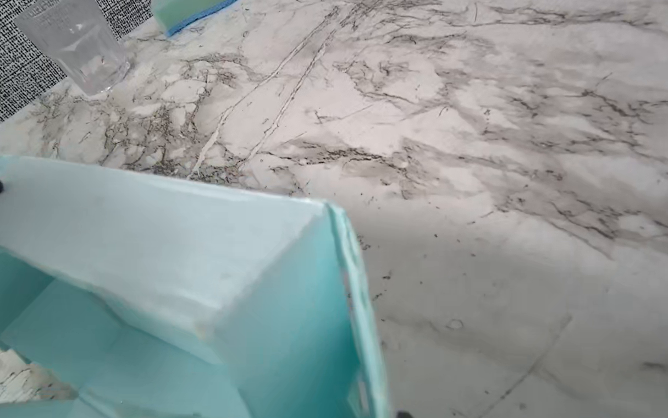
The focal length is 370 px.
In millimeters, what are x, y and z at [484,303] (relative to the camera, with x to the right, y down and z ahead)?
(61, 37, 159)

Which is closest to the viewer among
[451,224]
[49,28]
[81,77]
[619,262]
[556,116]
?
[619,262]

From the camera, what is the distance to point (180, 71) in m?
0.39

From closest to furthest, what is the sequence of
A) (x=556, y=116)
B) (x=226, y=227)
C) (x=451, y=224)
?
1. (x=226, y=227)
2. (x=451, y=224)
3. (x=556, y=116)

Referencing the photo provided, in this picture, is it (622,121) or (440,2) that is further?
(440,2)

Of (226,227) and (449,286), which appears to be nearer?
(226,227)

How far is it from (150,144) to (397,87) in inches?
8.34

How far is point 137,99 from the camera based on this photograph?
1.247 ft

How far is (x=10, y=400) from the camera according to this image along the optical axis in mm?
186

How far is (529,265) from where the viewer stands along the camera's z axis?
0.17m

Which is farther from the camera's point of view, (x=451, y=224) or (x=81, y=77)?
(x=81, y=77)

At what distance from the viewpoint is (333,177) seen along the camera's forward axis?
0.23 m

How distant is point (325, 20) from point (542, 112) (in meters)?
0.23

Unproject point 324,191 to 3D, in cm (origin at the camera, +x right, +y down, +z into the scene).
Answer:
(-0.7, -1.0, 22.3)

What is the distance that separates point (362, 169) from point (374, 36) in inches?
5.86

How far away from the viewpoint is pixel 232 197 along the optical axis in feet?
0.26

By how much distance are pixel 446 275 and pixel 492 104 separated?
114 mm

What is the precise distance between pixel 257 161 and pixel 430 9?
0.634ft

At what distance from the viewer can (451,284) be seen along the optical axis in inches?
6.60

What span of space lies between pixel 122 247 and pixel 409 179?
16.4cm

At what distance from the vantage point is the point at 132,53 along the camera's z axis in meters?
0.47

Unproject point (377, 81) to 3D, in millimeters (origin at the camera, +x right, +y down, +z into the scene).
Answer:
(31, -88, 279)

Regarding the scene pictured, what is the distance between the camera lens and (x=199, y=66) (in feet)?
1.26
